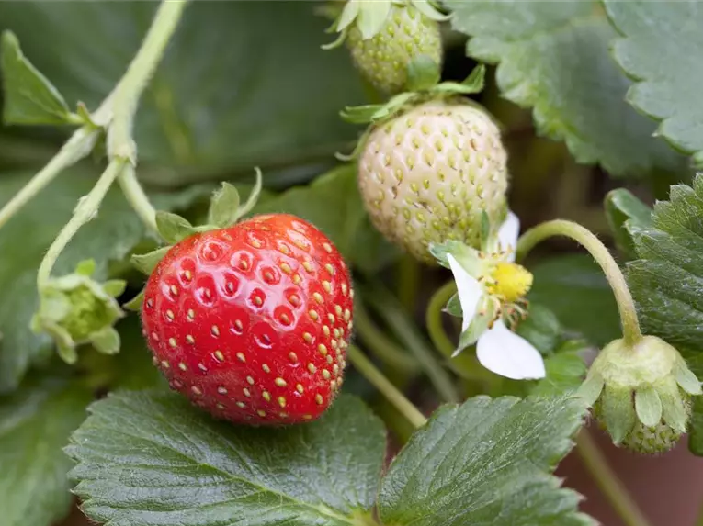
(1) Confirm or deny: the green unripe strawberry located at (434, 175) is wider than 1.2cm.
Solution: yep
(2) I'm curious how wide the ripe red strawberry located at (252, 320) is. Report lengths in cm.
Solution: 3.0cm
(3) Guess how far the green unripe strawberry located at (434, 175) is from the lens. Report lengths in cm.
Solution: 18.8cm
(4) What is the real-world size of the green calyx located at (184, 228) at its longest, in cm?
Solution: 2.7cm
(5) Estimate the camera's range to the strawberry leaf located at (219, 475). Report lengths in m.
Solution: 0.189m
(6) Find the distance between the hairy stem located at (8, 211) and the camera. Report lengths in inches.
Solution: 7.8in
